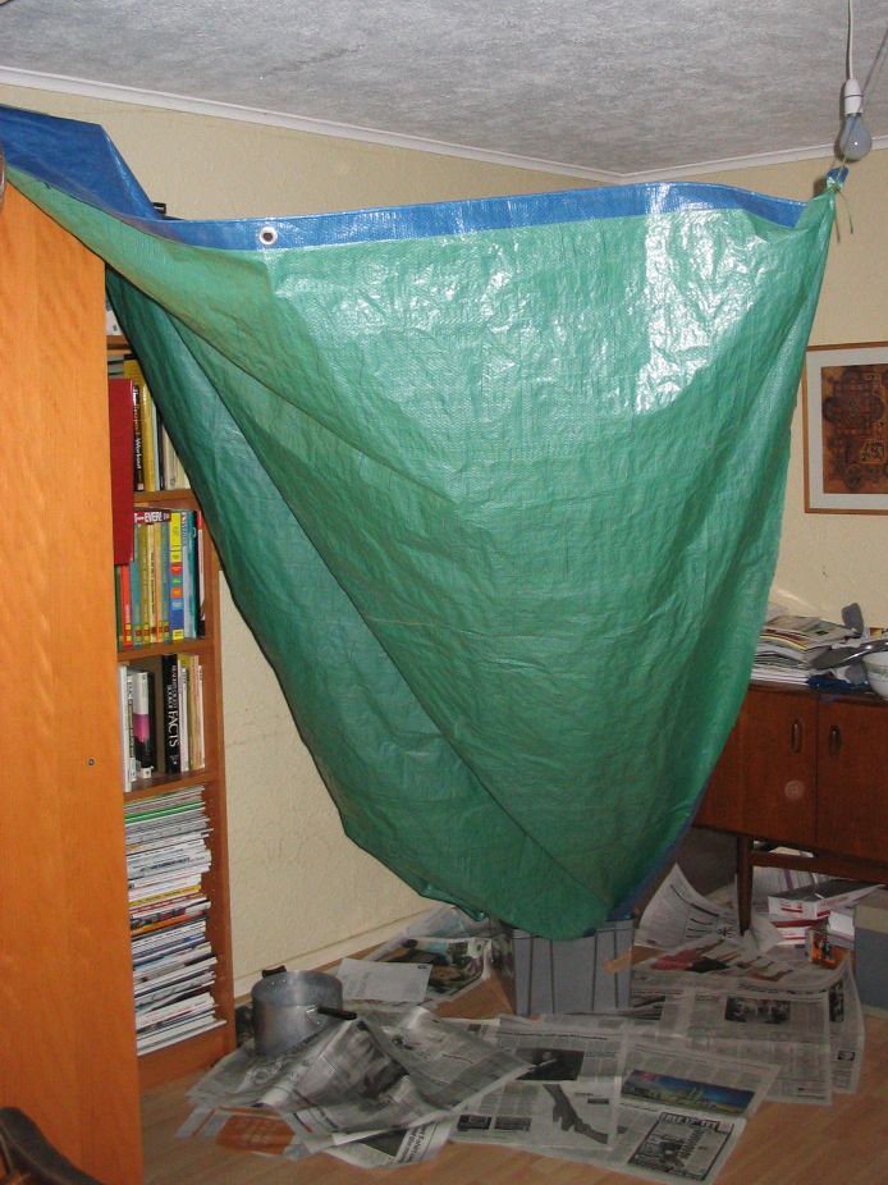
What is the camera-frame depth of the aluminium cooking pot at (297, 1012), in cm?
275.2
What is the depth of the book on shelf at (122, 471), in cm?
241.6
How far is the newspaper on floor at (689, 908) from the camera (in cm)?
338.1
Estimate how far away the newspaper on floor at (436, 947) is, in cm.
324.6
